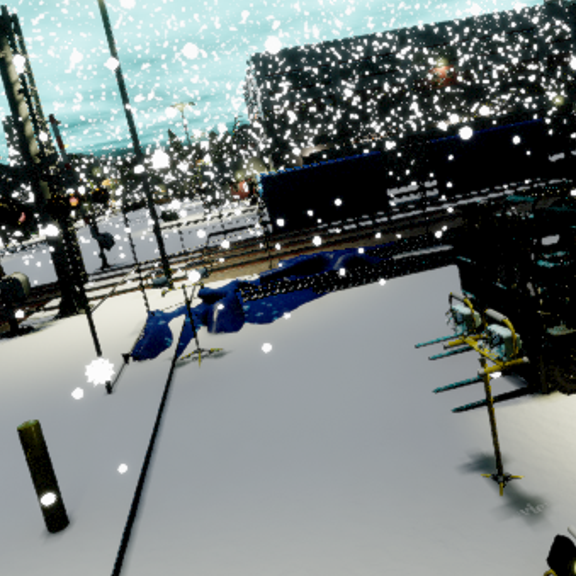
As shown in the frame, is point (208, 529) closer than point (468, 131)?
Yes

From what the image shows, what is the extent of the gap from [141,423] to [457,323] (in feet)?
16.0

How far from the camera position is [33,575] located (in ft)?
17.5

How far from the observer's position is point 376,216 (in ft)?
77.8

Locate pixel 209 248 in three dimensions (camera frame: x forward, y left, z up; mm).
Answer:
(25190, 3522, 1891)

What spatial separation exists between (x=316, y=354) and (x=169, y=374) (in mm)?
2657

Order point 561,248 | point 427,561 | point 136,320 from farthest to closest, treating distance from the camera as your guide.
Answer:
point 136,320
point 561,248
point 427,561

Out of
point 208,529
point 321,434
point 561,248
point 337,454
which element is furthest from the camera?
point 561,248

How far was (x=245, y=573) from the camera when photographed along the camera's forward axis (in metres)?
4.93

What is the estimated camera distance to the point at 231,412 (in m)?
8.16

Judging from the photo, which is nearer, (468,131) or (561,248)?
(468,131)

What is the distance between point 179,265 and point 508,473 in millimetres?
18683

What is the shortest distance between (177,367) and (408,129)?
54.1 metres

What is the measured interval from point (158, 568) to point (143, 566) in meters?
0.18

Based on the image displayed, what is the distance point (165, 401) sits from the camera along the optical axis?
29.9 ft

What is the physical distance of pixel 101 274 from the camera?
24904mm

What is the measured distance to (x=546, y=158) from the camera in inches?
694

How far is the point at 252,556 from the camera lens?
5.12m

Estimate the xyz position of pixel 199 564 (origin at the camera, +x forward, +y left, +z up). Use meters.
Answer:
(5.16, 0.77, -2.47)

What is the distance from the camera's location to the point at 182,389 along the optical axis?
9.45 m

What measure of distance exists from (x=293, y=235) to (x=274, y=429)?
16574 millimetres

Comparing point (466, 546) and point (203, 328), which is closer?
point (466, 546)

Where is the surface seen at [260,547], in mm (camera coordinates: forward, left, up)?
(5195, 228, -2352)
